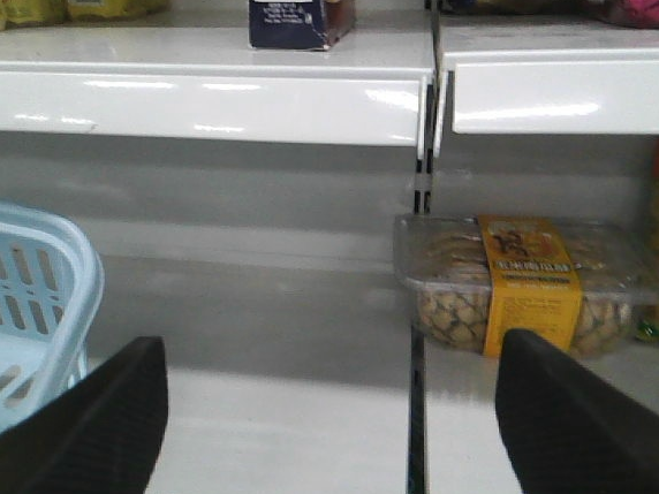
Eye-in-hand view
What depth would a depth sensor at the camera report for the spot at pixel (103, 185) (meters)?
Approx. 0.694 m
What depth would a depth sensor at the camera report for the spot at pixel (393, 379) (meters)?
Approx. 0.515 m
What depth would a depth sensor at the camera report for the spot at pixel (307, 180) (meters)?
Approx. 0.643 m
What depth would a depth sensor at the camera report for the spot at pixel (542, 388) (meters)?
Approx. 0.094 m
